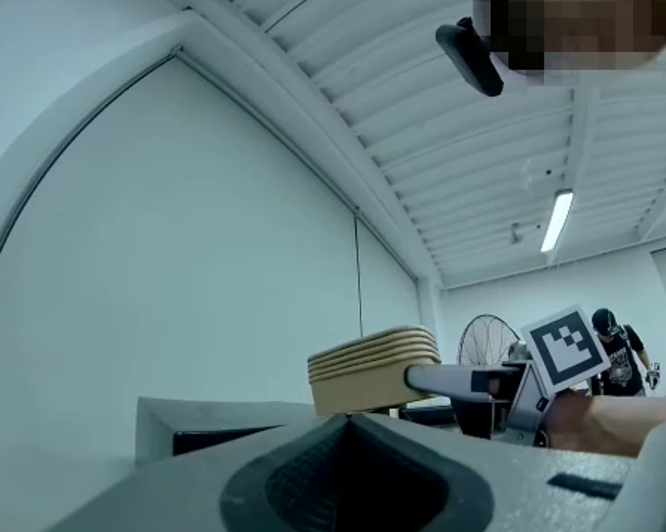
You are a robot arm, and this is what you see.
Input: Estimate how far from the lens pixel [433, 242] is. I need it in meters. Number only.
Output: 3.150
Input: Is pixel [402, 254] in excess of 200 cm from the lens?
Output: yes
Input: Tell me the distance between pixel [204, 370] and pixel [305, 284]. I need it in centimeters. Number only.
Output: 70.8
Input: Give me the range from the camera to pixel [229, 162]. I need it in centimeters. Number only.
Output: 105.6
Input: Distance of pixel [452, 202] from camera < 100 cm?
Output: no
